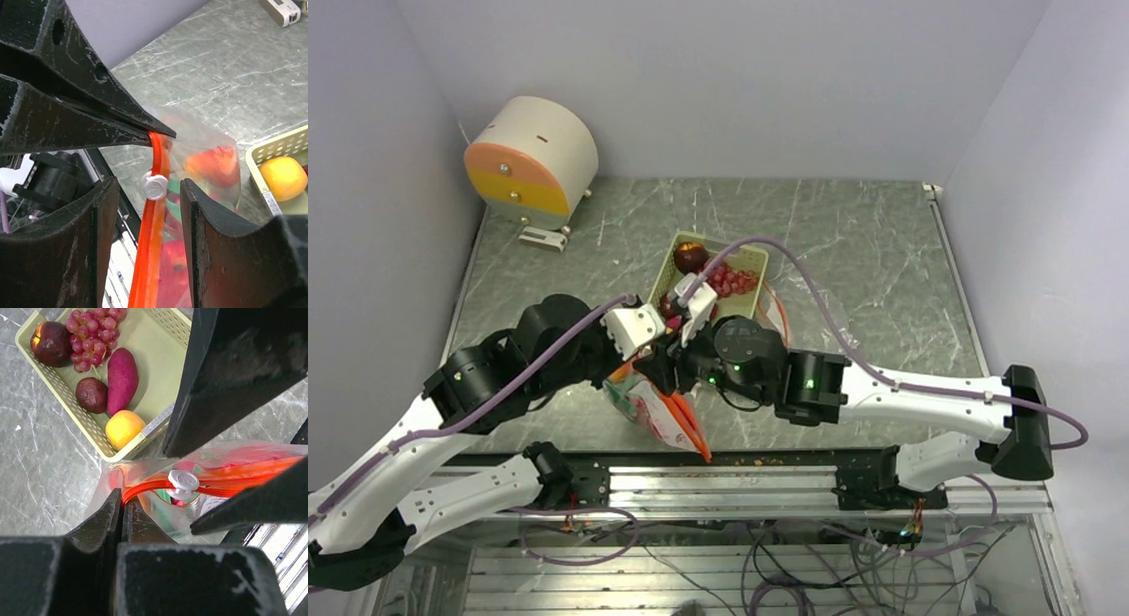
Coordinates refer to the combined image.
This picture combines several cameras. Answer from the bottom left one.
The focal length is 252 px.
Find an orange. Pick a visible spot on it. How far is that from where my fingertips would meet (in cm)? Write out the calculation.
Where the fingertips would meet: at (138, 495), depth: about 14.9 cm
Orange: at (125, 428), depth: about 37.1 cm
Ahead = object depth - fingertip depth = 37.1 - 14.9 = 22.2 cm
Right of the fingertips: about -1.7 cm
Down from the fingertips: about -7.0 cm
Straight-line distance = sqrt(ahead^2 + right^2 + down^2) = sqrt(22.2^2 + (-1.7)^2 + (-7.0)^2) = 23.3 cm
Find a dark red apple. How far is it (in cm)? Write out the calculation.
Position in the image: (51, 343)
Edge pixels: (30, 344), (70, 344)
Span in the image = 70 - 30 = 40 px
True span: about 6.8 cm
Depth = focal length * true span / span in the image = 252 * 6.8 / 40 = 42.8 cm
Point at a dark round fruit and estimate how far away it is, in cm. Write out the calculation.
Position in the image: (92, 394)
Edge pixels: (91, 377), (91, 412)
Span in the image = 412 - 377 = 35 px
True span: about 5.6 cm
Depth = focal length * true span / span in the image = 252 * 5.6 / 35 = 40.3 cm
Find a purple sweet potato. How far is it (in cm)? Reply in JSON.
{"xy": [122, 380], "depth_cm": 39.6}
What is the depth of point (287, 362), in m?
0.10
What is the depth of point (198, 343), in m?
0.08
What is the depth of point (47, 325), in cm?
40.5
